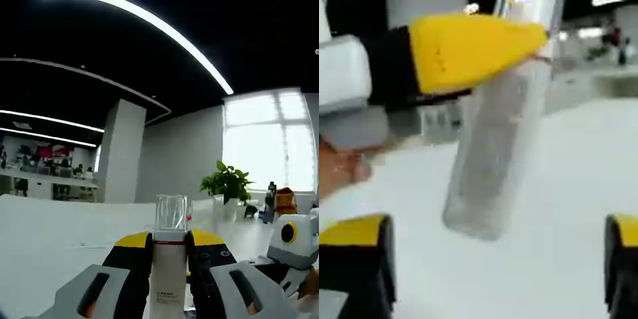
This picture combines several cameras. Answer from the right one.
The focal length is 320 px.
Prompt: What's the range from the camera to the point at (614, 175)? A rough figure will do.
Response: approximately 15 inches

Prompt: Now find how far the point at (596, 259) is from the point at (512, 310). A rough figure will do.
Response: approximately 3 inches

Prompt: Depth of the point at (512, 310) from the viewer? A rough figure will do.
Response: approximately 8 inches

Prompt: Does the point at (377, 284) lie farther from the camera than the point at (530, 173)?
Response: no

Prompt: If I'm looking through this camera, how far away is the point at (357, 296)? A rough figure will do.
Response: approximately 3 inches

